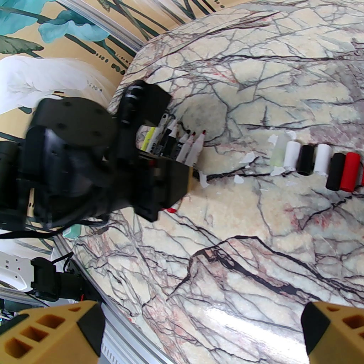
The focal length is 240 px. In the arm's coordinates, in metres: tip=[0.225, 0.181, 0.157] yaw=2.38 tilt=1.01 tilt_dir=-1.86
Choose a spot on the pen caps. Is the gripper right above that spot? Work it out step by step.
Pen caps: at (322, 162)
Going straight down, the gripper lands at: (302, 279)
Gap right in the image ≈ 0.037 m
Gap up in the image ≈ 0.114 m
Image right, in the arm's axes = (cos(yaw), sin(yaw)) = (cos(2.38), sin(2.38)) = (-0.724, 0.690)
Image up, in the arm's axes = (-sin(yaw), cos(yaw)) = (-0.690, -0.724)
Move = gap right × image right + gap up × image up = 0.037 × (-0.724, 0.690) + 0.114 × (-0.690, -0.724) = (-0.105, -0.057) m
Target = tip + move = (0.225, 0.181) + (-0.105, -0.057) = (0.120, 0.124) m
Distance to move = √((-0.105)² + (-0.057)²) = 0.119 m
Lined up (within 0.02 m)? 0.119 ≥ 0.02, so no
